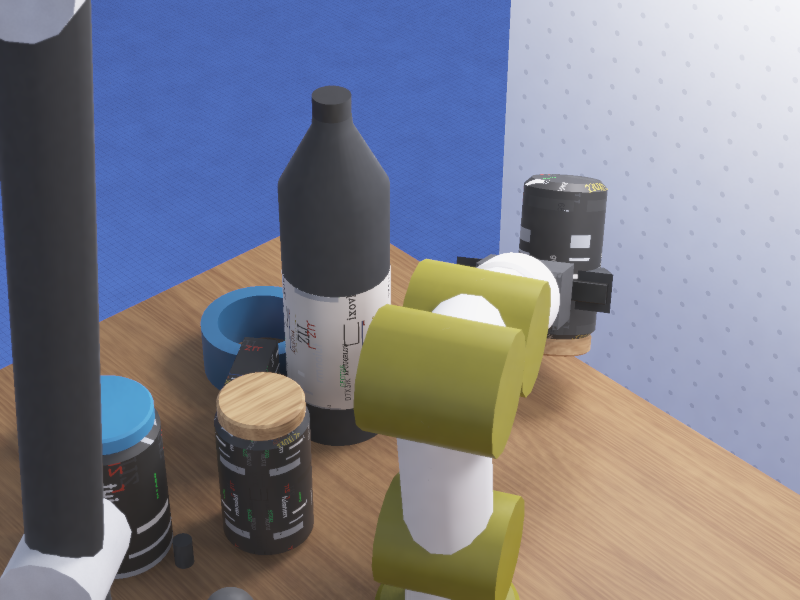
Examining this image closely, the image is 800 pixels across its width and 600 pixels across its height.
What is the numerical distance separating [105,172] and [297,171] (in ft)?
6.672

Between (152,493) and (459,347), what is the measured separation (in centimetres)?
33.5

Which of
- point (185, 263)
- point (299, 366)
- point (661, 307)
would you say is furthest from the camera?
point (185, 263)

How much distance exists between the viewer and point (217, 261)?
290.8 centimetres

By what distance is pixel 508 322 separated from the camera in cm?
104.3

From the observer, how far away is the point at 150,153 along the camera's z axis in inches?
126.90

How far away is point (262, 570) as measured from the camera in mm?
1212

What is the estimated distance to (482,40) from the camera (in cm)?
364.1

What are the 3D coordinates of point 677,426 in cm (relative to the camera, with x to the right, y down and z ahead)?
(23.8, 10.9, 135.1)

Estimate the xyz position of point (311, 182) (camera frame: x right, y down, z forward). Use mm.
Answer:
(-67, -89, 1193)

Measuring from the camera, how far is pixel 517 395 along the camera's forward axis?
1.001 m

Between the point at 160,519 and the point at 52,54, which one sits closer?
the point at 52,54

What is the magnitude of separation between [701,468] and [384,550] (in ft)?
1.154

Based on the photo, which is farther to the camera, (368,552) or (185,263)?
(185,263)

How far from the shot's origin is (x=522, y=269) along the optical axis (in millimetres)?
1146

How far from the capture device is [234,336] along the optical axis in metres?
1.436

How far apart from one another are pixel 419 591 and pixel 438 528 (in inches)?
2.82

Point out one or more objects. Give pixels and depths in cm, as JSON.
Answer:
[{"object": "jar", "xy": [264, 463], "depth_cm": 116.2}, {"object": "cap", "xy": [183, 550], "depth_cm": 120.1}]
